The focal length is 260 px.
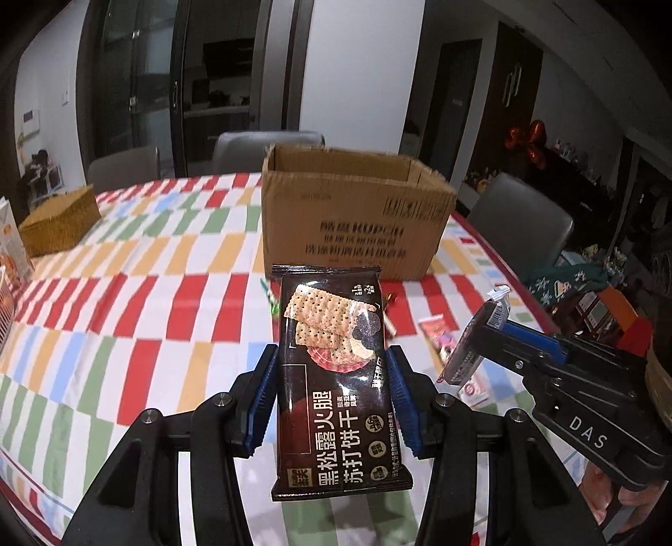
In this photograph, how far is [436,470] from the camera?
0.05m

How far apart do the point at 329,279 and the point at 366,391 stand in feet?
0.19

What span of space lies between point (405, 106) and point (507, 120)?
159.3 cm

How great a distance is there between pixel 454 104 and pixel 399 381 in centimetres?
346.1

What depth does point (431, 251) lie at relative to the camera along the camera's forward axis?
339 mm

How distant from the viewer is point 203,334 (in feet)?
0.88

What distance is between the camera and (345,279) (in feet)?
0.44

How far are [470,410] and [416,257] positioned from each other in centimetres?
29.5

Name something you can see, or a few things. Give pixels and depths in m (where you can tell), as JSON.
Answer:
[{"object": "woven straw box", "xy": [59, 219]}, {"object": "open cardboard box", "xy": [357, 223], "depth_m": 0.296}, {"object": "black cracker pack", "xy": [336, 370], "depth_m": 0.109}]

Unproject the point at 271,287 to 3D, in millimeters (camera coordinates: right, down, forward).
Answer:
(-82, 3, 338)

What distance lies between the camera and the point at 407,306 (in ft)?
1.12

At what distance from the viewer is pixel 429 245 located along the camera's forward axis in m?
0.33

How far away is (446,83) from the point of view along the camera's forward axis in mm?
2349

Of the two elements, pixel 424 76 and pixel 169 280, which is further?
pixel 424 76

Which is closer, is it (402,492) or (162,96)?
(402,492)

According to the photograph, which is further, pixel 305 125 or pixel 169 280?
pixel 305 125

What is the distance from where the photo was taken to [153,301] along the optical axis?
29.0cm

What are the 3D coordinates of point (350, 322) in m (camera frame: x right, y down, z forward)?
(0.008, 0.018, 0.121)
